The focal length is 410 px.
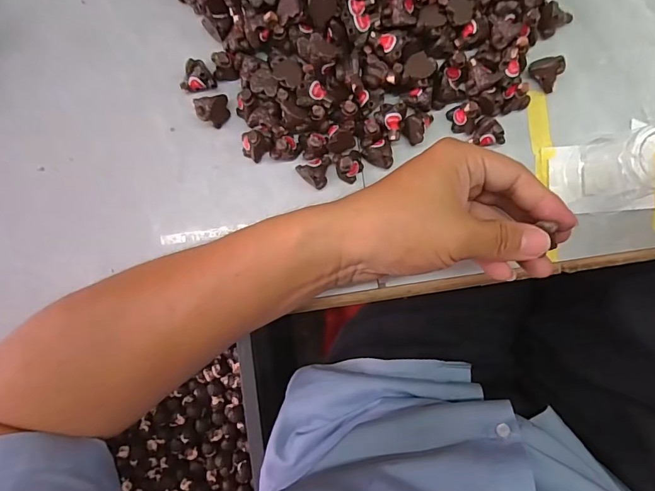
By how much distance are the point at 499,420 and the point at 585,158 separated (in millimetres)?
221

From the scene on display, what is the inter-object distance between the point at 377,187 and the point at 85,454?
0.23 meters

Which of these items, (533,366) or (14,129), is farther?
(533,366)

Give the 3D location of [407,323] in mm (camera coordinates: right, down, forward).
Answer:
(91, 88, 458)

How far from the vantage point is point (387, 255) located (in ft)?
0.75

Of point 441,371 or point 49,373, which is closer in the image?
point 49,373

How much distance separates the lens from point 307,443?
42.9 cm

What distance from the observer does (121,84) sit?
0.31m

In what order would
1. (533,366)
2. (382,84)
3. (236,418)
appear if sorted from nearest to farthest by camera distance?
(382,84) < (533,366) < (236,418)

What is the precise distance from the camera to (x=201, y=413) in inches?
26.35

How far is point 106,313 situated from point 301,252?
11.7 centimetres

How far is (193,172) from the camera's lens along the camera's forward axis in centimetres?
30.8

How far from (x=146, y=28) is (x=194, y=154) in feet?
0.31

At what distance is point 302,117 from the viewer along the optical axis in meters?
0.29

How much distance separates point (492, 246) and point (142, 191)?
24.4 centimetres

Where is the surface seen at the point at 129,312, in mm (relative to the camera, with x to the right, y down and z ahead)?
(-113, 39, 242)

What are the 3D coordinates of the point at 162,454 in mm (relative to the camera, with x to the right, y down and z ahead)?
(-269, 344, 678)

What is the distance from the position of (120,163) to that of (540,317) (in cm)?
39.9

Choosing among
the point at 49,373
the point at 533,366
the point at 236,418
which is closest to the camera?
the point at 49,373

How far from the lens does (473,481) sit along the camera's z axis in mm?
284

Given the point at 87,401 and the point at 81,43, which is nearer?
the point at 87,401

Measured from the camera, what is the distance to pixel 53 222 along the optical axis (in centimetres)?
30.4

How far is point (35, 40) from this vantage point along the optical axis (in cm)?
31.0
